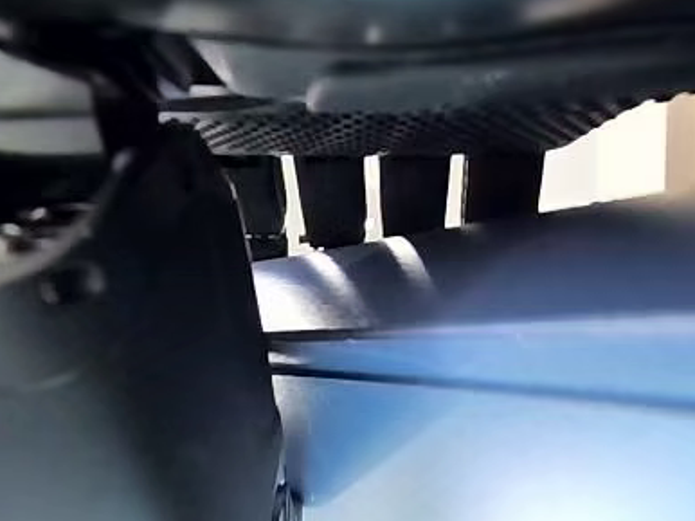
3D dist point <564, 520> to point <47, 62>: 69 mm
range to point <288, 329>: 77 mm
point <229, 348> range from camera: 61 mm
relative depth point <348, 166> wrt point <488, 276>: 53 mm
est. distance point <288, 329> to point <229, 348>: 16 mm
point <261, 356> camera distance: 68 mm
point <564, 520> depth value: 59 mm
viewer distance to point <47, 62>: 50 mm
